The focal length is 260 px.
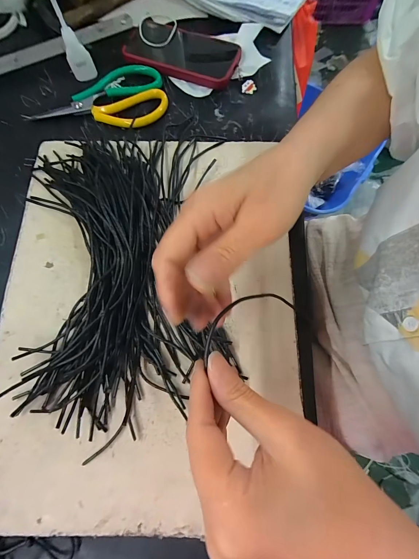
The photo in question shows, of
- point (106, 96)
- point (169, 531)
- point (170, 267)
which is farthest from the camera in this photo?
point (106, 96)

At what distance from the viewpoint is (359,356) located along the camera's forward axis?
1.033ft

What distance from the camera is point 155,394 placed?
0.241m

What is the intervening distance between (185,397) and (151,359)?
4.7 cm

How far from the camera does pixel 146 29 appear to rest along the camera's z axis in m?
0.400

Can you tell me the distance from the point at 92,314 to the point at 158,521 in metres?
0.182

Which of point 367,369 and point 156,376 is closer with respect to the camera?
point 156,376

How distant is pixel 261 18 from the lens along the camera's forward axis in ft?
1.306

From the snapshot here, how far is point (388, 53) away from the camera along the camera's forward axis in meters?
0.208

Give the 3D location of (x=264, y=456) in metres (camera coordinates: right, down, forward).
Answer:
(0.027, 0.086, 0.126)

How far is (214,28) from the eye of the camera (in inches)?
15.98

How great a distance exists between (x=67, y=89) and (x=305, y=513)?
20.89 inches

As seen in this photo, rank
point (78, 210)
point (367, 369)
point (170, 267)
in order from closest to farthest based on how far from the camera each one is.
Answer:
1. point (170, 267)
2. point (78, 210)
3. point (367, 369)

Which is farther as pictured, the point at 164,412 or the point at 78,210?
the point at 78,210

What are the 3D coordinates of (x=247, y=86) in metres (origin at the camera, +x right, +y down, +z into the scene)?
(0.055, -0.280, 0.376)

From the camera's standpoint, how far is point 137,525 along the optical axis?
21.3 cm

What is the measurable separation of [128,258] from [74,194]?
100 mm

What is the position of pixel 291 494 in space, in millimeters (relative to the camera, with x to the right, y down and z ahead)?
(35, 92, 110)

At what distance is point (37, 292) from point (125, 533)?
230 mm

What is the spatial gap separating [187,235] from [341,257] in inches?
11.64

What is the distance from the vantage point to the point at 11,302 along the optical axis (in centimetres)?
26.7

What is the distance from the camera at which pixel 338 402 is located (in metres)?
0.332

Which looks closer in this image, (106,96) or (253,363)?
(253,363)
